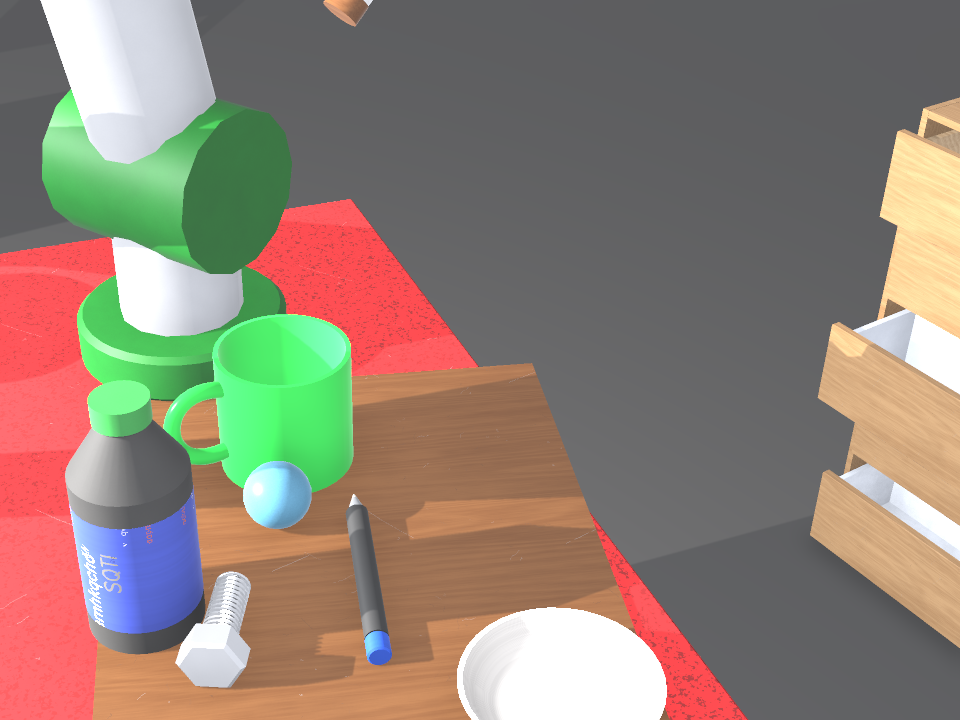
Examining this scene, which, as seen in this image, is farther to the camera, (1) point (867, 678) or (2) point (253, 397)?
(1) point (867, 678)

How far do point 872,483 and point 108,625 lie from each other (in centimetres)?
148.2

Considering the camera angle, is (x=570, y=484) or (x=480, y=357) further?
(x=480, y=357)

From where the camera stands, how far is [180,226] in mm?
845

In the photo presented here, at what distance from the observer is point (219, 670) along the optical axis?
0.704m

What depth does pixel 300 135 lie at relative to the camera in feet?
10.232

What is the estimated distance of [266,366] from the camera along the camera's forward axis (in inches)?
34.83

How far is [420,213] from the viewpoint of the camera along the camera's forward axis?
281.5 cm

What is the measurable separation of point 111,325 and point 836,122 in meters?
2.636

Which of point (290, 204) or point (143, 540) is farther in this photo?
point (290, 204)

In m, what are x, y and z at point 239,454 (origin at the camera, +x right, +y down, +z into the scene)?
(-0.145, 0.057, 0.838)

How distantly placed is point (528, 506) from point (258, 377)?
7.57 inches

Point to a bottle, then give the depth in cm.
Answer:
[135, 525], 68.5 cm

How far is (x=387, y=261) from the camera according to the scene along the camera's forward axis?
3.619ft

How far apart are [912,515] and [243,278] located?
1329 mm

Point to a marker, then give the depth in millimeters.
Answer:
[368, 584], 762 millimeters

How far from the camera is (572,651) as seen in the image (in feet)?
2.405

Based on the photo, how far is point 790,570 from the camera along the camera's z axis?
1934mm

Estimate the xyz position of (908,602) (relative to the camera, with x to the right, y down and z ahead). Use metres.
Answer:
(0.572, 0.324, 1.855)
